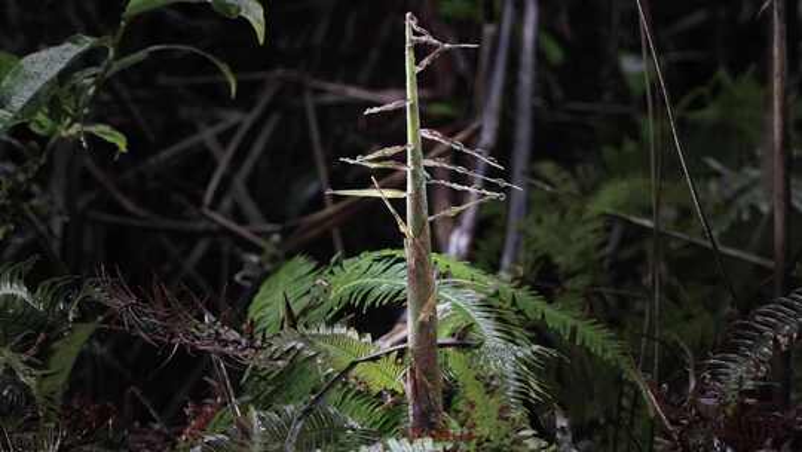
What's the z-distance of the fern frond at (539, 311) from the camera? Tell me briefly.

Around 7.5 feet.

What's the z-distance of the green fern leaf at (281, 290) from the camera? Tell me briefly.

Around 8.2 feet.

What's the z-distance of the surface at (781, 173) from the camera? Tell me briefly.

Around 8.0 feet.

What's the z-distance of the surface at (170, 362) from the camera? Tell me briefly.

Around 11.9 feet.

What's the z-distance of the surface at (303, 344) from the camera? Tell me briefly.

Around 7.1 feet.

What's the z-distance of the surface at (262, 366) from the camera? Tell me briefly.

Around 7.2 feet.

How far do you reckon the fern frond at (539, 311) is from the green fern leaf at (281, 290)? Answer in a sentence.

I get 1.6 feet.

